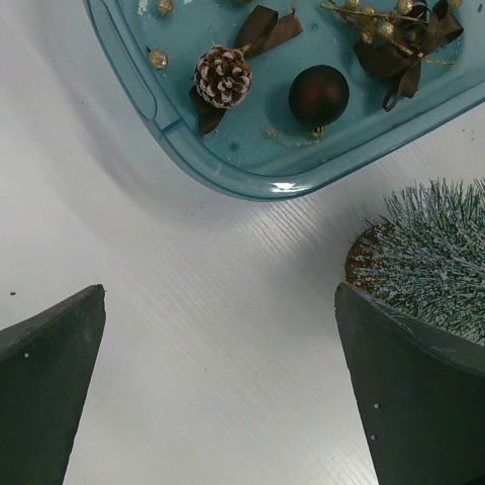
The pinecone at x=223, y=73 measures 44 mm across.
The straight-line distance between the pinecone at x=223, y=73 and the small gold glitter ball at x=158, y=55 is 60 mm.
